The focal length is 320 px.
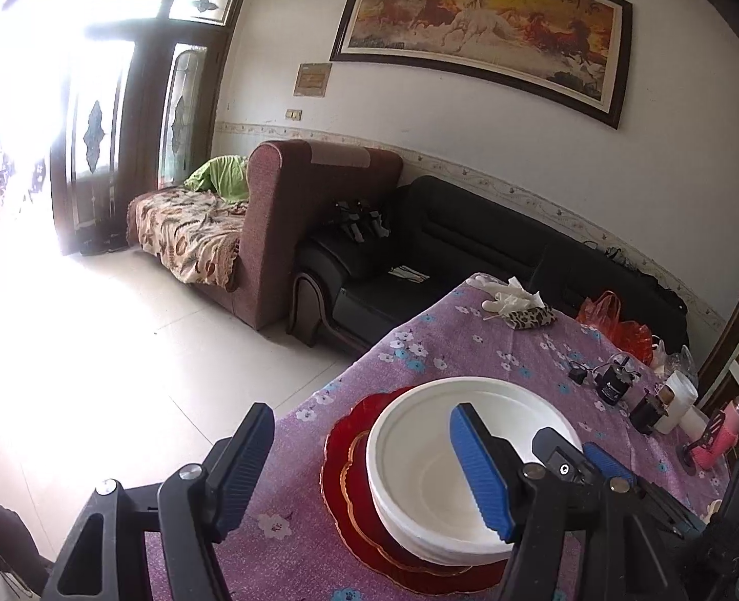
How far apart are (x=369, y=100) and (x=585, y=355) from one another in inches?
78.03

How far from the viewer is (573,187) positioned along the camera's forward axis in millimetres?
1387

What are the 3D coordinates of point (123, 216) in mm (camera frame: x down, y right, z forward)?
(-774, -2092, 2028)

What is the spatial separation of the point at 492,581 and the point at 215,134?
11.543 ft

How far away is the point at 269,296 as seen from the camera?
1423 millimetres

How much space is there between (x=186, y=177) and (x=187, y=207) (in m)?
1.18

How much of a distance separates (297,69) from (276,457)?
266.7cm

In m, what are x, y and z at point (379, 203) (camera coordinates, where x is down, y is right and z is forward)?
(-0.540, 0.057, 1.704)

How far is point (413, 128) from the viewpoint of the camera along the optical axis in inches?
68.76

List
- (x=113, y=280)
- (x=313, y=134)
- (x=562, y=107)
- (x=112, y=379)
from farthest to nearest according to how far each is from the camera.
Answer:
(x=313, y=134) > (x=113, y=280) > (x=562, y=107) > (x=112, y=379)

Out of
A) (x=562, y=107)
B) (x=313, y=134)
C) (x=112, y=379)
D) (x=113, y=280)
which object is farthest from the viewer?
(x=313, y=134)

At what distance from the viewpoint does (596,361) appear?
0.54 m

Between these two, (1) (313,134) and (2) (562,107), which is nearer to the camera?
(2) (562,107)

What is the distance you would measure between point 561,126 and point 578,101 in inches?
7.84

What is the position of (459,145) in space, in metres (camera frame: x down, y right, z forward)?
(-0.917, 0.529, 1.649)

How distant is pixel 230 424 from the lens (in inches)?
40.98

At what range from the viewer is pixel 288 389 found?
49.78 inches

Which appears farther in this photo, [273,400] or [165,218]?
[165,218]

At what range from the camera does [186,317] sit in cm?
147.5

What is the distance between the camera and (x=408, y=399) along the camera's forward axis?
0.741ft

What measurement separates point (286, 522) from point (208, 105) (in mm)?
3345

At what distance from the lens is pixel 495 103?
1446mm

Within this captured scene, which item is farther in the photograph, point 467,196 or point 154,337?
point 467,196
